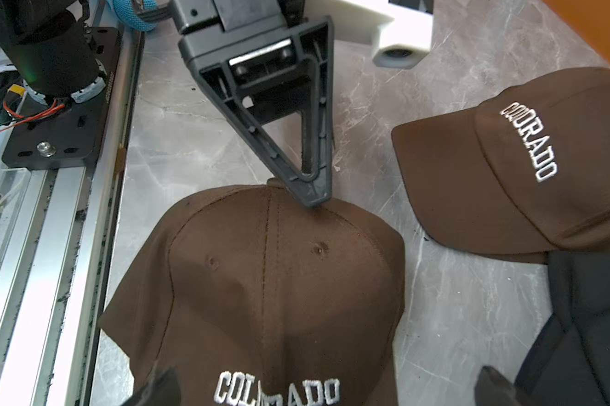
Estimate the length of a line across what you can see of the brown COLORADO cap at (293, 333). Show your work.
Actual size: about 18.3 cm
Edges: (109, 335), (393, 333)
Size in pixels = sqrt((393 - 109)^2 + (335 - 333)^2) = 284 px
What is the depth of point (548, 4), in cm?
62.4
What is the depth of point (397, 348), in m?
0.231
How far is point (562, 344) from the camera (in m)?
0.216
